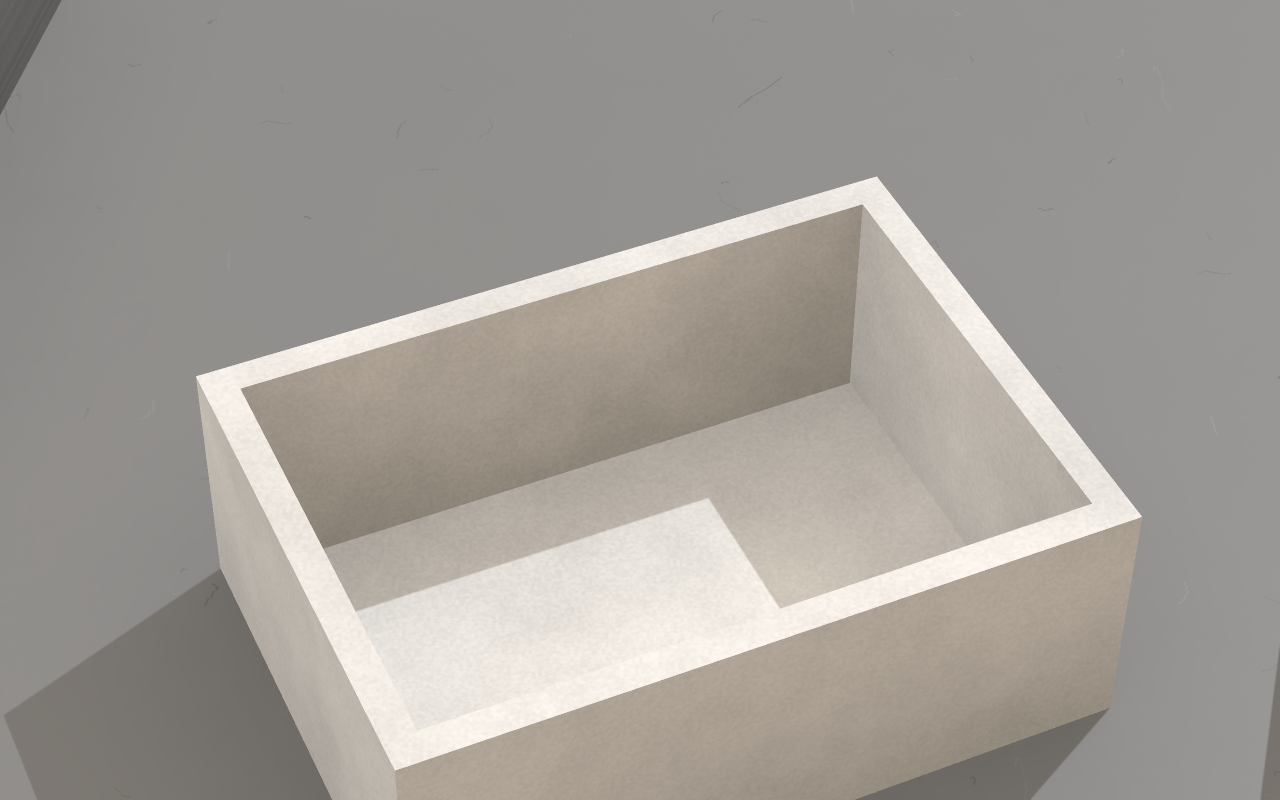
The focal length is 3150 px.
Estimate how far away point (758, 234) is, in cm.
53.0
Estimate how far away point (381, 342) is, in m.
0.51
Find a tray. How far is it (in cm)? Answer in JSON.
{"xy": [671, 520], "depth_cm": 54.0}
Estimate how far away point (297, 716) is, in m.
0.51
